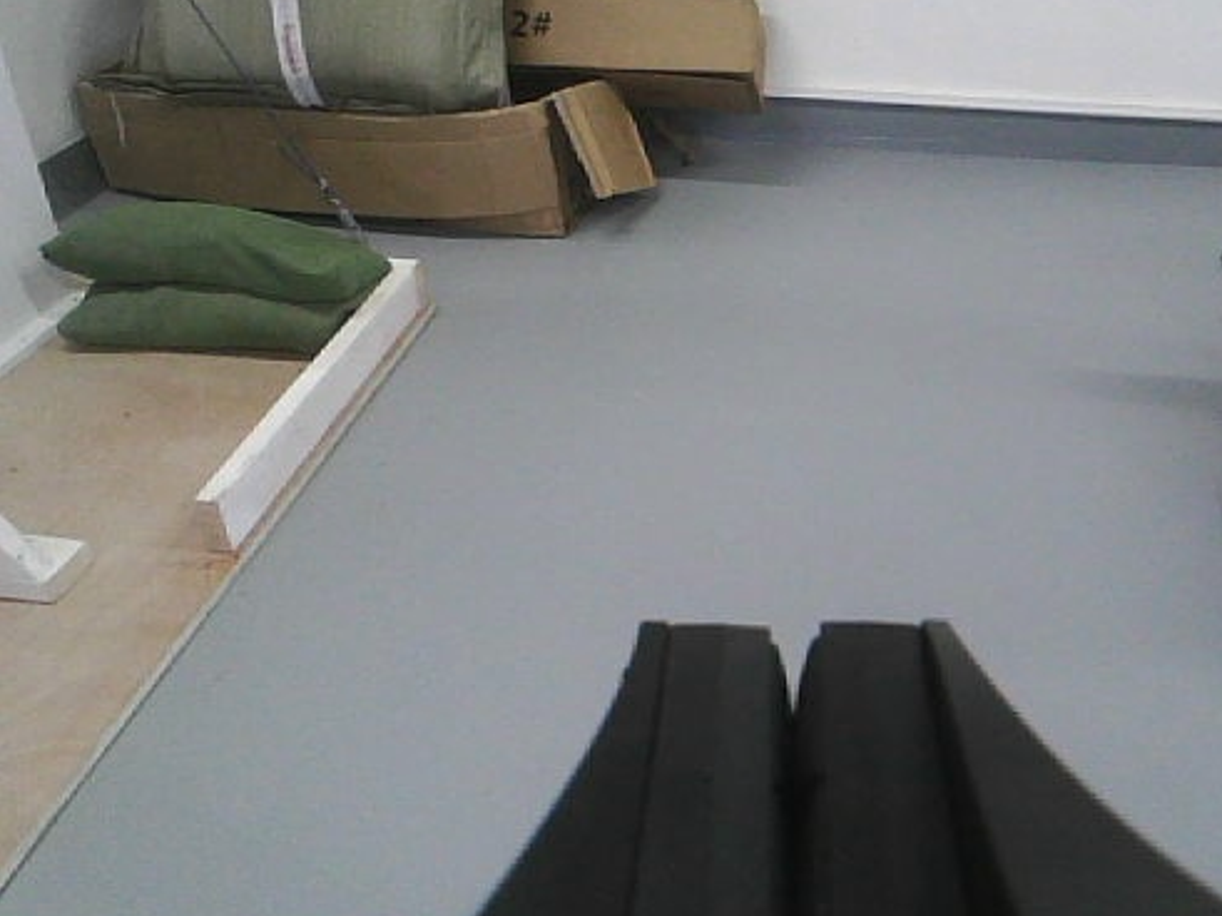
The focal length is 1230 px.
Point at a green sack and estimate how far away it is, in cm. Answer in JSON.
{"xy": [255, 252], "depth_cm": 184.7}
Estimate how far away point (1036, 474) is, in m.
1.722
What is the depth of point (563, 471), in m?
1.702
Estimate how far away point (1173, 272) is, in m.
2.280
